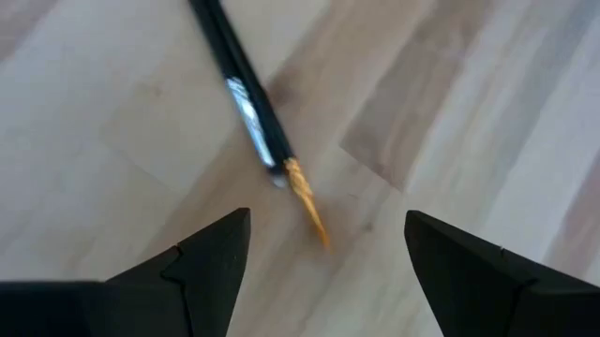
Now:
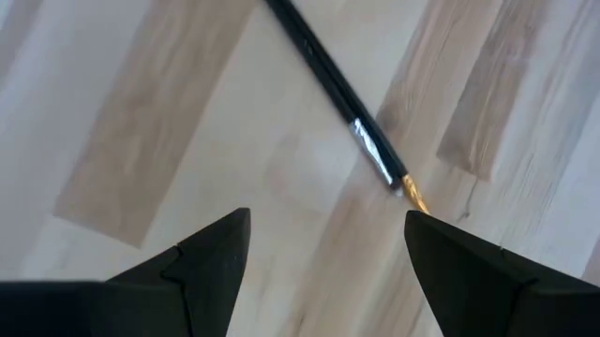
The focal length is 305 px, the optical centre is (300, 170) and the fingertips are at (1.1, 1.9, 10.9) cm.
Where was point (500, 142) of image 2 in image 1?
[422, 147]
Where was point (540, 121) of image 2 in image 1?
[473, 131]
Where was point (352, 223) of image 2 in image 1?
[212, 210]
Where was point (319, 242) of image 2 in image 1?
[162, 228]
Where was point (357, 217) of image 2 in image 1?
[221, 203]
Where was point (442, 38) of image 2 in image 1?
[363, 12]
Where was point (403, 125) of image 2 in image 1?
[301, 101]
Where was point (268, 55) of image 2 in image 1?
out of view
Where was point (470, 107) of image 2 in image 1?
[389, 96]
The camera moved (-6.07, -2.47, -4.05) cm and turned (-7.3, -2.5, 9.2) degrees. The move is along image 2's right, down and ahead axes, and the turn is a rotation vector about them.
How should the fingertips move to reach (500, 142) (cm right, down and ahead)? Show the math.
Match in image 1: (422, 147)
Lens distortion: small
Corrected for the turn = (422, 147) rotated by (7.3, 2.5, -9.2) degrees = (432, 85)
Disparity in x = 432 - 500 = -68 px
Pixels from centre = 432 - 300 = 132 px
Depth = (focal length · move right - pixels from centre · move ahead) / disparity = (305 · (-6.07) - 132 · (-4.05)) / (-68) = (-1851.35 - (-534.6)) / (-68) = -1316.75 / (-68) = 19.4 cm
Right of the camera = (x - centre x) · depth / focal length = (500 - 300) · 19.4 / 305 = 12.7 cm
Down from the camera = (y - centre y) · depth / focal length = (142 - 170) · 19.4 / 305 = -1.8 cm
From the fingertips = (right, down, depth) - fingertips = (12.7, -1.8, 19.4) - (1.1, 1.9, 10.9) = (11.6, -3.7, 8.5) cm
Between the fingers? no
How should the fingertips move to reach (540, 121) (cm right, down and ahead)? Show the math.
Match in image 1: (473, 131)
Lens distortion: small
Corrected for the turn = (473, 131) rotated by (7.3, 2.5, -9.2) degrees = (485, 59)
Disparity in y = 59 - 121 = -62 px
Pixels from centre = 59 - 170 = -111 px
Depth = (focal length · move down - pixels from centre · move ahead) / disparity = (305 · (-2.47) - (-111) · (-4.05)) / (-62) = (-753.35 - 449.55) / (-62) = -1202.9 / (-62) = 19.4 cm
Right of the camera ≈ 15.5 cm
Down from the camera ≈ -3.1 cm
From the fingertips = (right, down, depth) - fingertips = (15.5, -3.1, 19.4) - (1.1, 1.9, 10.9) = (14.4, -5.0, 8.5) cm
Between the fingers? no
